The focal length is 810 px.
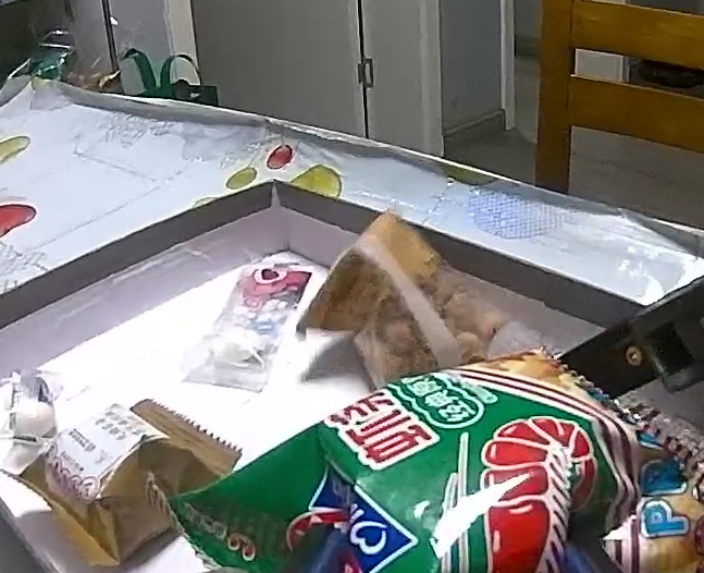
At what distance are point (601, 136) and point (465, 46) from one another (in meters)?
0.58

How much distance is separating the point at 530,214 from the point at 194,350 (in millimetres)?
164

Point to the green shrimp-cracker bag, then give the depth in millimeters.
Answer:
[486, 527], 128 millimeters

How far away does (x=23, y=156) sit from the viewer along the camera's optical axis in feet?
1.98

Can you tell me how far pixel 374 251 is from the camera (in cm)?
28.9

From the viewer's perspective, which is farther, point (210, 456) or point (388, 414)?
point (210, 456)

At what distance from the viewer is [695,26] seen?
0.94m

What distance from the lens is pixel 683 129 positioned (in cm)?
100.9

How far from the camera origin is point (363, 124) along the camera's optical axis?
2.75 meters

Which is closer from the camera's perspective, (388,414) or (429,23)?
(388,414)

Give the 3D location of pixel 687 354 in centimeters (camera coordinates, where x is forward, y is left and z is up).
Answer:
(16.1, -7.1, -1.4)

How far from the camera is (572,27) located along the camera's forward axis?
103.3cm

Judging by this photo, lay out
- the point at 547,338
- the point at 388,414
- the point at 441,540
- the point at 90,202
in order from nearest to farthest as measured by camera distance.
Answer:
the point at 441,540
the point at 388,414
the point at 547,338
the point at 90,202

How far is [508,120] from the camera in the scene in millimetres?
2832

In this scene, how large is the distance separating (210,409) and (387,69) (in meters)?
2.41

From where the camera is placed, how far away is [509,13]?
2676 millimetres

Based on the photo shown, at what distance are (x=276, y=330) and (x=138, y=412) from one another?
8.6cm

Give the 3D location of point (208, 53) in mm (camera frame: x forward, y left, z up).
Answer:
(2996, 563, 894)
